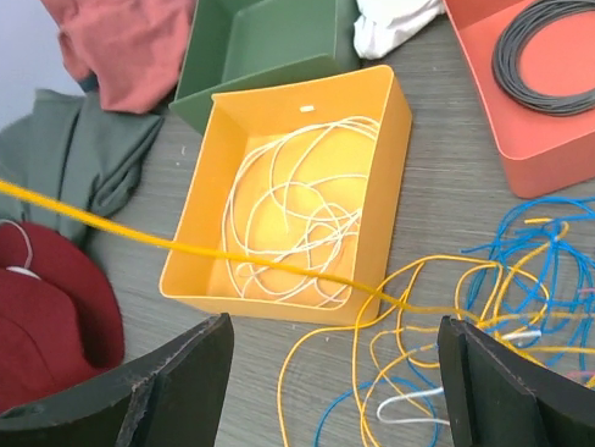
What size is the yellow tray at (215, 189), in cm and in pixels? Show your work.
True size ≈ 20.1 cm
Edge pixels: (267, 318), (305, 82)
Size in pixels = √((305 - 267)² + (318 - 82)²) = 239 px
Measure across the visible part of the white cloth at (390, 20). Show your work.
True size ≈ 7.0 cm
Edge pixels: (356, 20), (431, 20)
Size in pixels = 431 - 356 = 75 px
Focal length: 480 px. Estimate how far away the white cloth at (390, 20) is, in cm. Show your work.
Depth = focal length × true size / size in pixels = 480 × 7.0 / 75 = 44.8 cm
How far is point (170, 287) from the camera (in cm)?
40.7
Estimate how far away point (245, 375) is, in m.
0.406
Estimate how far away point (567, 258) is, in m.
0.328
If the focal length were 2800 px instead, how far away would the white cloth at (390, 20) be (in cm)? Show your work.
Depth = focal length × true size / size in pixels = 2800 × 7.0 / 75 = 261.3 cm
